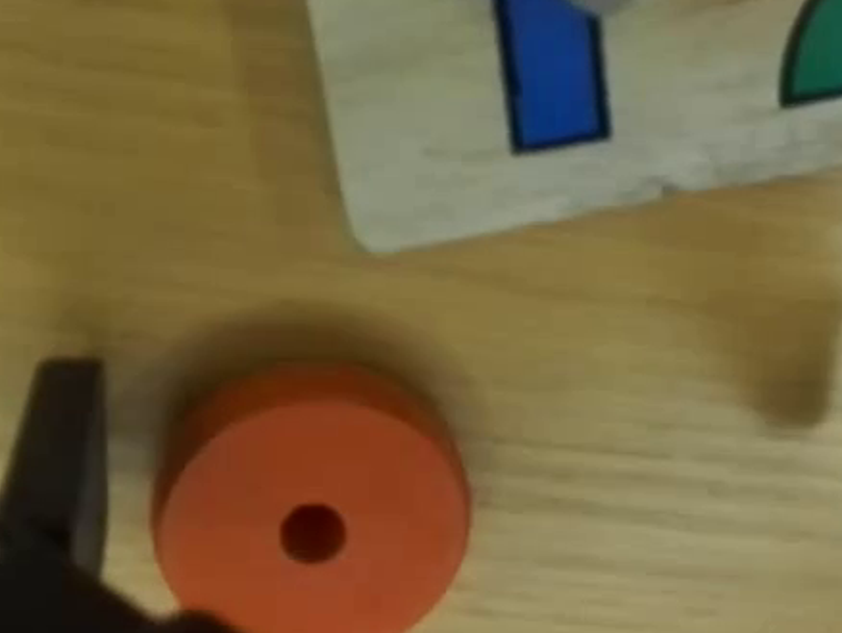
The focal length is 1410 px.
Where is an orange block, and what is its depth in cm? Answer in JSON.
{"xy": [312, 470], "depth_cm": 15.8}
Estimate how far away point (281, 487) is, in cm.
15.9
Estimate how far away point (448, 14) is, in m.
0.140
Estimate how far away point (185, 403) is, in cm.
16.4
